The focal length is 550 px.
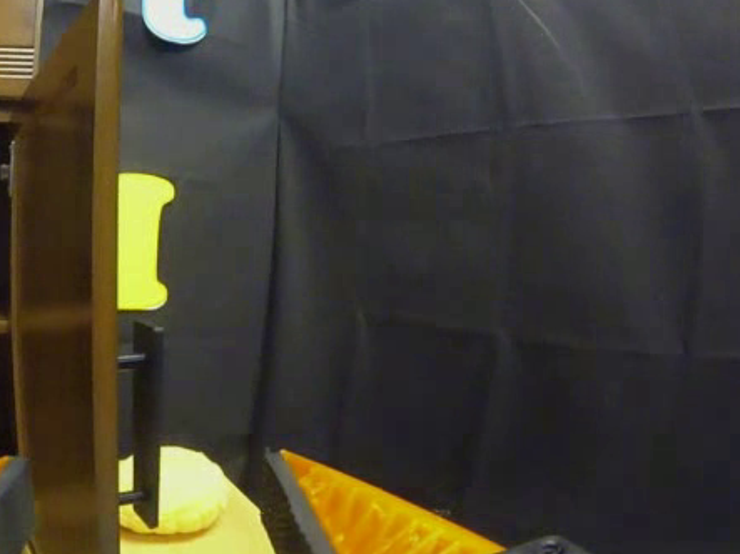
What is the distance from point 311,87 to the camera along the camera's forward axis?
1200 mm

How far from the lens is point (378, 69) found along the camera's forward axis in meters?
1.056

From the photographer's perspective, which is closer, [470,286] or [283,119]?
[470,286]

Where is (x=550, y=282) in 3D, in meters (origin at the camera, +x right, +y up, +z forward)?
(0.295, -0.017, 0.832)

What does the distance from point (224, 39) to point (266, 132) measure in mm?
287

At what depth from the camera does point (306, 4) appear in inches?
47.38

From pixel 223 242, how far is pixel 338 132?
398 millimetres

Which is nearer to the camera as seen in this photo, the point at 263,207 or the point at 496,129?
the point at 496,129

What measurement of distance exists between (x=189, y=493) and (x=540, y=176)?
743 millimetres

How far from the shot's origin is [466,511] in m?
0.920

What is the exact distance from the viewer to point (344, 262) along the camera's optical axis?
1158mm

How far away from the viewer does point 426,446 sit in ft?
3.288

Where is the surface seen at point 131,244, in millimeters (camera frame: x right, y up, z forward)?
(-518, 78, 1079)

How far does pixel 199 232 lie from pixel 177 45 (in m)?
0.510

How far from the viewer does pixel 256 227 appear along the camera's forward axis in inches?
50.08

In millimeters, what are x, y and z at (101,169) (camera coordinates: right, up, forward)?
(-111, 51, 198)

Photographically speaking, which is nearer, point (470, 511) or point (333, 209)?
point (470, 511)

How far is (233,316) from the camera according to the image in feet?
4.181

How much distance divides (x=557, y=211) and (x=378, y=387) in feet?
1.749

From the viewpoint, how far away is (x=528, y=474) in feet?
2.753

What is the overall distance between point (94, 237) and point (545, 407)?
80.0 centimetres
